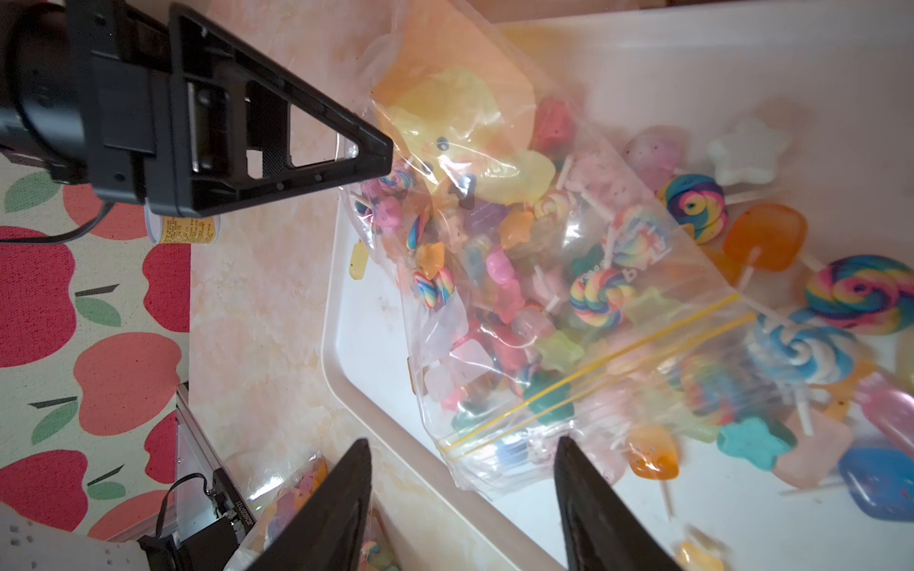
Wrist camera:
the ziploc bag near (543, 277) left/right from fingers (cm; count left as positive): -3.9
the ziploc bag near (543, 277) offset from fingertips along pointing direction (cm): 7.2
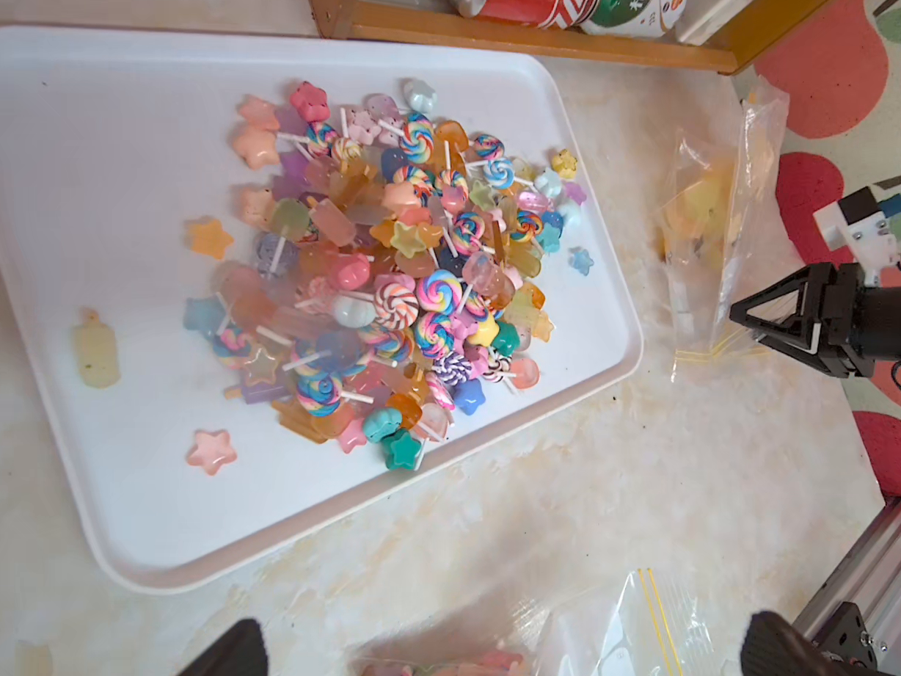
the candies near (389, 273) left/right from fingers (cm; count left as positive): 6.4
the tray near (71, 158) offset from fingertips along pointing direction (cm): 20.3
